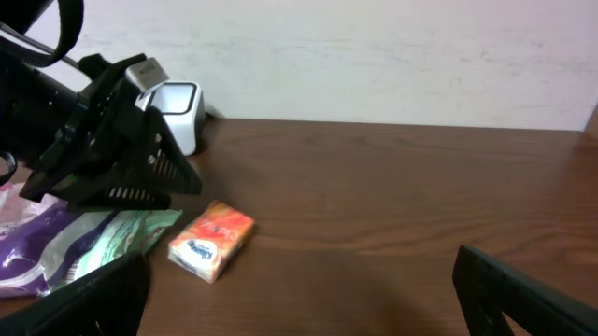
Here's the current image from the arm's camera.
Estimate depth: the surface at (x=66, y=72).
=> 0.582 m
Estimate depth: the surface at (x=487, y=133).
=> 0.586 m
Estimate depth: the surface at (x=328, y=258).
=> 0.310 m
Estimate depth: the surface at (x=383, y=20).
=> 0.517 m
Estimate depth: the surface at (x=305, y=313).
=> 0.257 m
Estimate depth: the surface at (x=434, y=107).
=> 0.593 m
